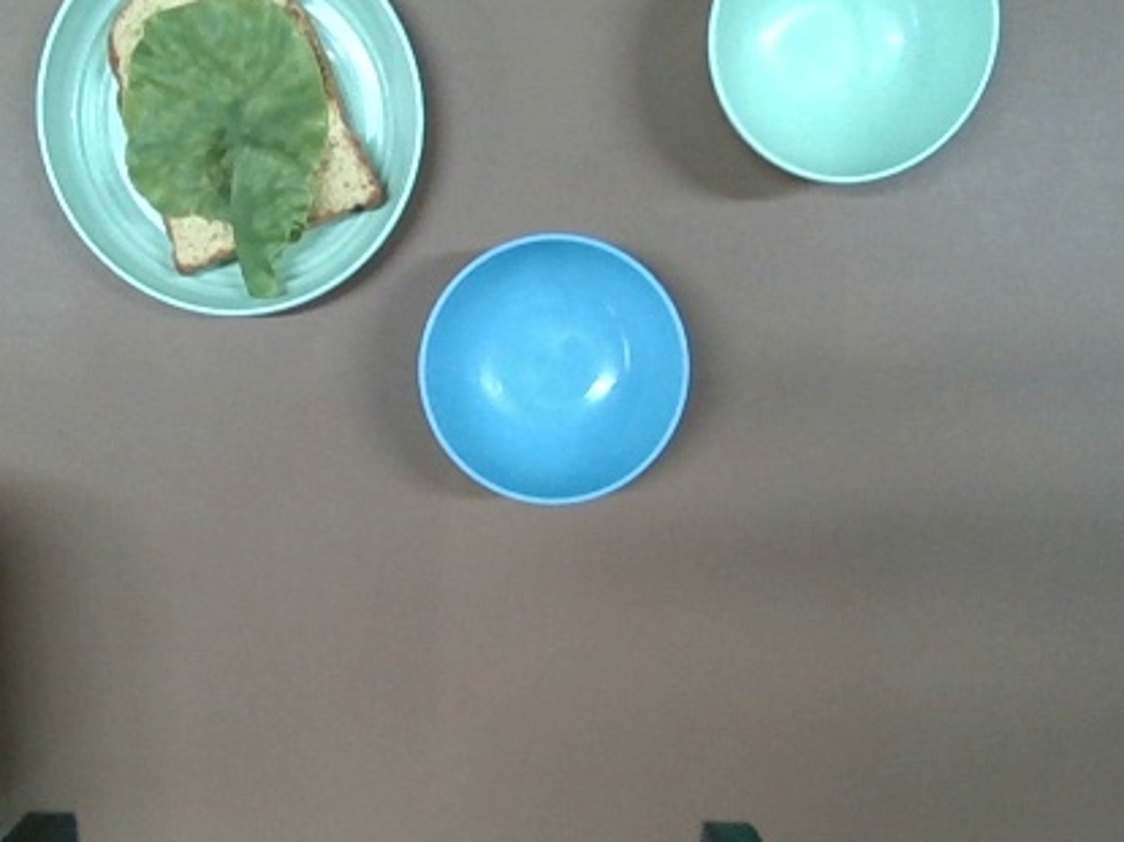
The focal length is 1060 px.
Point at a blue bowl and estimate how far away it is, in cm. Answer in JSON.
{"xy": [552, 354], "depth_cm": 56.6}
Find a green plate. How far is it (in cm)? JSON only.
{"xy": [359, 28], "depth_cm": 53.7}
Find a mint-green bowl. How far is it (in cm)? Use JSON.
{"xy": [856, 20], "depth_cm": 52.7}
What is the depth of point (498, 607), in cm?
61.1
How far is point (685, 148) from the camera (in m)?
0.556
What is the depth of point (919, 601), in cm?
60.1
